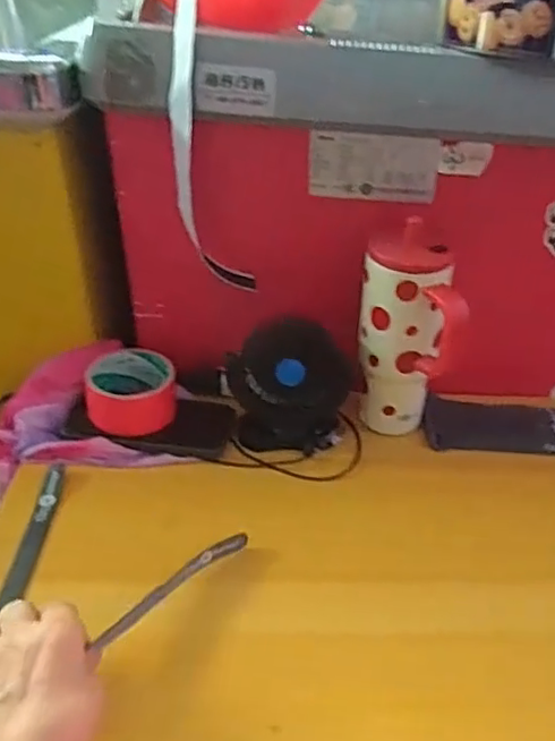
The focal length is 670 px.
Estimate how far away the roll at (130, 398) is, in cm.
71.0
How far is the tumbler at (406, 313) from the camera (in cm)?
69.5
